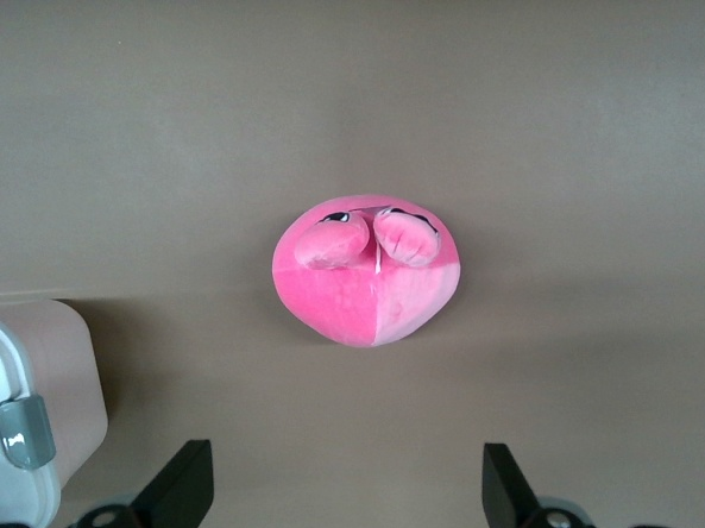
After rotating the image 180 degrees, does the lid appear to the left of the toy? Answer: no
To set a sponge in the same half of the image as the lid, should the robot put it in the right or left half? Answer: left
